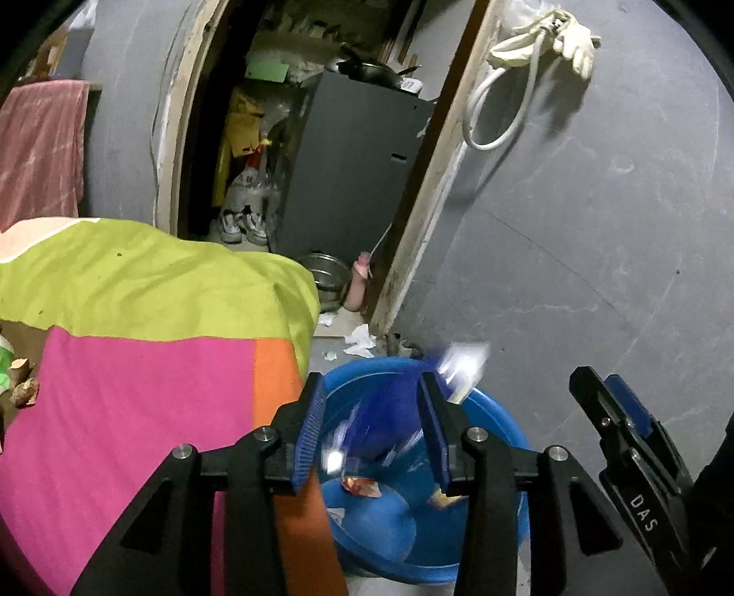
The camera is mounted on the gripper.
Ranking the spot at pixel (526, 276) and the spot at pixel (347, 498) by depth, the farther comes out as the spot at pixel (526, 276).
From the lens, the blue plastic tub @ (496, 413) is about thirty-two centimetres away.
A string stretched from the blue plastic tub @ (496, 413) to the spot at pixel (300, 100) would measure one hundred twenty-five centimetres.
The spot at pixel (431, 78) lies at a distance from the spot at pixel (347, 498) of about one hundred fifty-six centimetres.
